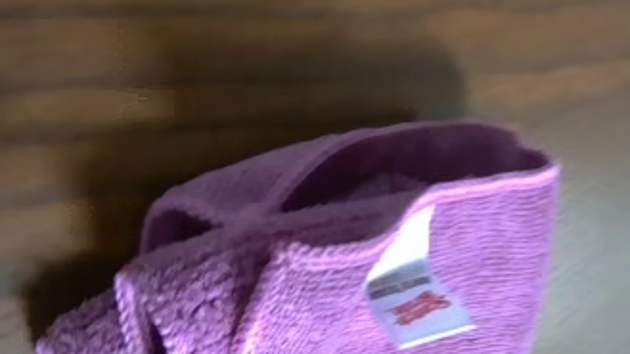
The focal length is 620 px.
> Estimate depth: the surface at [460, 20].
1) 0.12 metres
2) 0.06 metres
3) 0.46 metres
4) 0.24 metres
4) 0.24 metres
> How far does the camera sit from the surface at [429, 293]?
1) 0.04 metres
2) 0.02 metres
3) 0.08 metres
4) 0.15 metres
4) 0.15 metres
> Check if the surface at [230, 81] is closer to camera than the surface at [62, 341].
1) No
2) Yes
1) No
> Depth of the surface at [485, 146] from the viewer?
1) 0.39 metres
2) 0.22 metres
2) 0.22 metres
